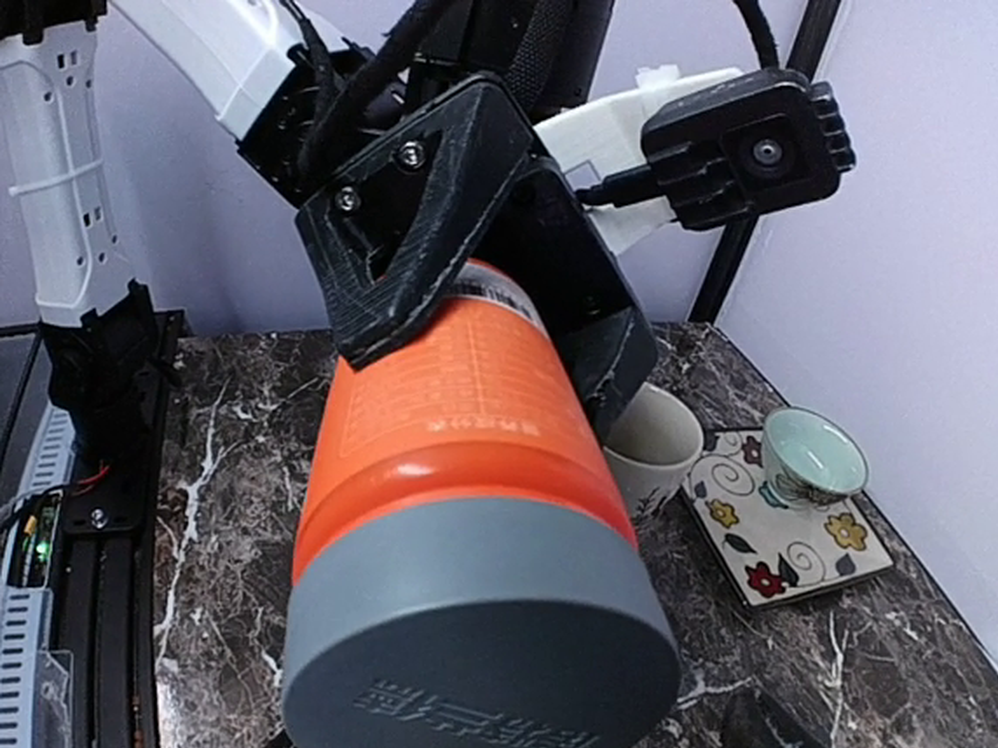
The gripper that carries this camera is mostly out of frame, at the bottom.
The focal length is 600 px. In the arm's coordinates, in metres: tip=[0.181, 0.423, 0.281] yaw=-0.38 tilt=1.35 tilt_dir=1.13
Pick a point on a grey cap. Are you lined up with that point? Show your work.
Grey cap: at (482, 649)
Spot straight below the gripper: (544, 723)
Offset right in the picture ~ -0.017 m
Offset up in the picture ~ -0.010 m, ignoring height (the point only appears above the landing spot because of the viewpoint)
Picture right, in the arm's axes = (cos(yaw), sin(yaw)) = (cos(-0.38), sin(-0.38)) = (0.929, -0.371)
Picture up, in the arm's axes = (-sin(yaw), cos(yaw)) = (0.371, 0.929)
Move = offset right * picture right + offset up * picture up = -0.017 * (0.929, -0.371) + (-0.010) * (0.371, 0.929) = (-0.020, -0.003) m
New position = tip + move = (0.181, 0.423) + (-0.020, -0.003) = (0.161, 0.420) m
Distance to move = sqrt((-0.020)**2 + (-0.003)**2) = 0.02022 m
Lined up (within 0.02 m)? 0.02022 >= 0.02, so no
